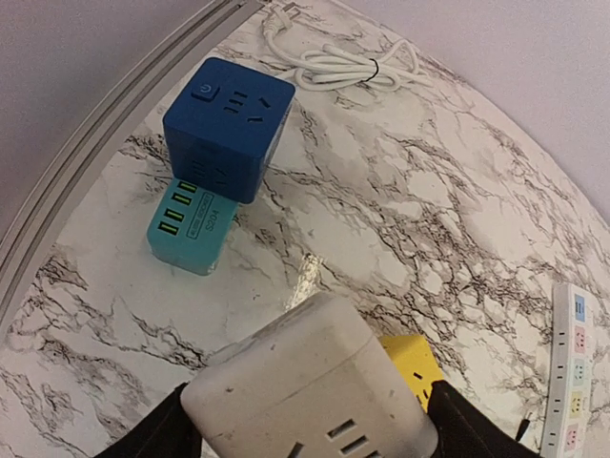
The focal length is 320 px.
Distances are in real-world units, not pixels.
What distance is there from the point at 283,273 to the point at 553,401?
36.2cm

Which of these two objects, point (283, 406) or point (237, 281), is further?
point (237, 281)

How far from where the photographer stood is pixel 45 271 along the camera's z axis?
0.177 metres

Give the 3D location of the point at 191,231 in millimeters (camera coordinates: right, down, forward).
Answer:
(-76, -2, 194)

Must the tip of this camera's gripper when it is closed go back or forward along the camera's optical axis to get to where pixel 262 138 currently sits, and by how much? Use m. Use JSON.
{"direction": "forward", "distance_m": 0.067}

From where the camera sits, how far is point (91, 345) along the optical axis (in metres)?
0.175

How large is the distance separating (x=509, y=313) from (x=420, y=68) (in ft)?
1.091

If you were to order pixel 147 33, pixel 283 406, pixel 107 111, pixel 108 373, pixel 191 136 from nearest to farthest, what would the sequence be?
pixel 283 406
pixel 191 136
pixel 108 373
pixel 107 111
pixel 147 33

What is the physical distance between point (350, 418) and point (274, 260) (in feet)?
0.569

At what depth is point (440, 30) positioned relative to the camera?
14.49 inches

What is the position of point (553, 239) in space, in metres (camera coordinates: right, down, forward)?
(0.351, 0.005, 0.376)

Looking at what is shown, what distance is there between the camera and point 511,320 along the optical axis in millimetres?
300

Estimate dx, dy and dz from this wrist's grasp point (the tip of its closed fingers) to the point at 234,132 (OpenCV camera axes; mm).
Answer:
(-40, -106, 64)

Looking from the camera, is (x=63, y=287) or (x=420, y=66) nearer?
(x=63, y=287)

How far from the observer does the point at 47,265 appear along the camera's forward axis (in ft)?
0.587

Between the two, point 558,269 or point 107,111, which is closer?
point 107,111

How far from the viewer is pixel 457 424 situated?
0.213 ft

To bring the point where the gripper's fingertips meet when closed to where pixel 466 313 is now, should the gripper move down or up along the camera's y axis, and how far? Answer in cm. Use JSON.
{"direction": "down", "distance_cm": 2.2}

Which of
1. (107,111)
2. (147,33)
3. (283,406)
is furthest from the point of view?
(147,33)

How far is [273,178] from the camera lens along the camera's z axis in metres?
0.258

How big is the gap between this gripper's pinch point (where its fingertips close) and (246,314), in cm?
13.4

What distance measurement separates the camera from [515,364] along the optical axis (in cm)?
28.5

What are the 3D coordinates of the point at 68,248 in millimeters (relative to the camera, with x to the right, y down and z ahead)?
(-176, 10, 188)

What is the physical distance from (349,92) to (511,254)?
263 millimetres

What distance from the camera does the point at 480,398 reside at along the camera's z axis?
10.17 inches

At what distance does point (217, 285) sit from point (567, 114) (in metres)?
0.551

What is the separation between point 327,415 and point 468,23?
0.481 meters
